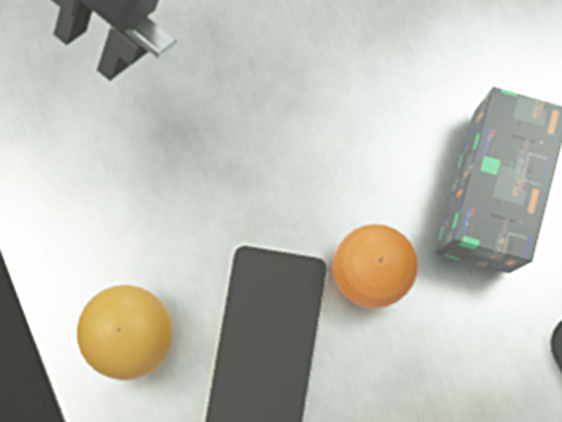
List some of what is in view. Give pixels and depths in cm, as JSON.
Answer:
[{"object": "box", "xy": [503, 180], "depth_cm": 73.9}, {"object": "phone", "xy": [265, 352], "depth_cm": 77.1}]

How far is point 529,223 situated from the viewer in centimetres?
73.4

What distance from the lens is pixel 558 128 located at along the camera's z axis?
2.453 ft

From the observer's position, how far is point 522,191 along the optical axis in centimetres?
73.8

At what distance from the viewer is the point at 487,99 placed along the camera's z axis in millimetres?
756

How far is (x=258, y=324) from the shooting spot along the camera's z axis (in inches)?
30.53

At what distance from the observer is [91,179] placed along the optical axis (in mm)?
801

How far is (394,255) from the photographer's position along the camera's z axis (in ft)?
2.421

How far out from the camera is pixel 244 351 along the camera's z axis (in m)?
0.771
